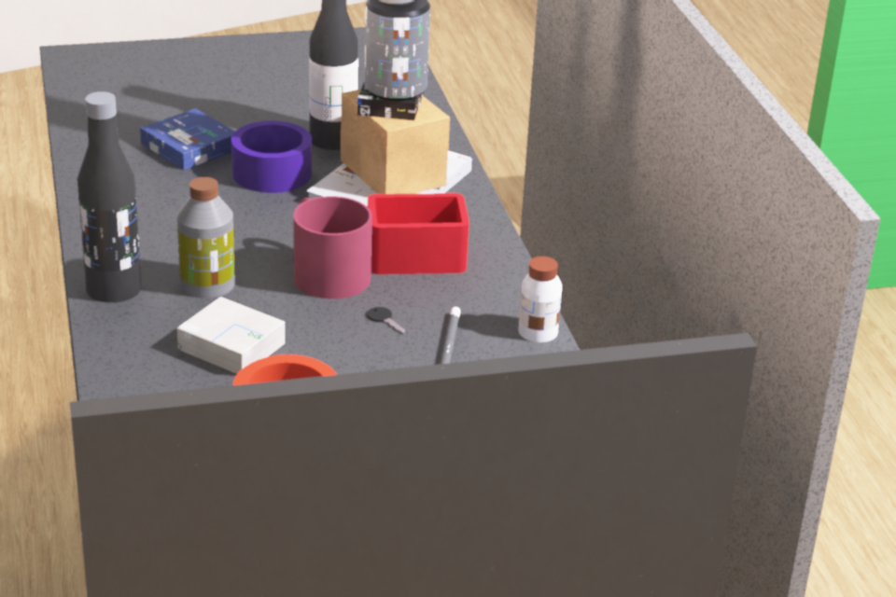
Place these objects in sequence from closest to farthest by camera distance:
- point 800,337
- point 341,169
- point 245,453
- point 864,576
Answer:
point 245,453
point 800,337
point 341,169
point 864,576

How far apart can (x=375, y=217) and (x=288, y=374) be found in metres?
0.281

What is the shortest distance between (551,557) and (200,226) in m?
0.598

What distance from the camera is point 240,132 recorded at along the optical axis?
85.01 inches

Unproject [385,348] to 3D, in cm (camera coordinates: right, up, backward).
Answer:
(-6.5, -5.3, -186.4)

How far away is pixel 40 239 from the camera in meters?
3.693

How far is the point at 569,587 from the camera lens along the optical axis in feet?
5.011

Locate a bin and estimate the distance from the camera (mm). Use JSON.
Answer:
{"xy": [418, 233], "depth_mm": 1964}

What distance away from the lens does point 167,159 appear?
2194 millimetres

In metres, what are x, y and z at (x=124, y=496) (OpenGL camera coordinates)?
(-0.249, -0.153, -1.363)

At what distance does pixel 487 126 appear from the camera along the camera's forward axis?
421.6 cm

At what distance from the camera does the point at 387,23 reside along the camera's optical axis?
2002 mm

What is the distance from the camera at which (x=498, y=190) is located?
155.59 inches

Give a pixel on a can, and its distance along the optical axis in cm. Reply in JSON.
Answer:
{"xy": [397, 49], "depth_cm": 201.8}

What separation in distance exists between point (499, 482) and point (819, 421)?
471mm

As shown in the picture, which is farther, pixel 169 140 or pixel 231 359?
pixel 169 140

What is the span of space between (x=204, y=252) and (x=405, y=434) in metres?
0.576

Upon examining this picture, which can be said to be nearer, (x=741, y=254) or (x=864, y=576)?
(x=741, y=254)

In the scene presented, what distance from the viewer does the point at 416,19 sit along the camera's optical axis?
2005mm
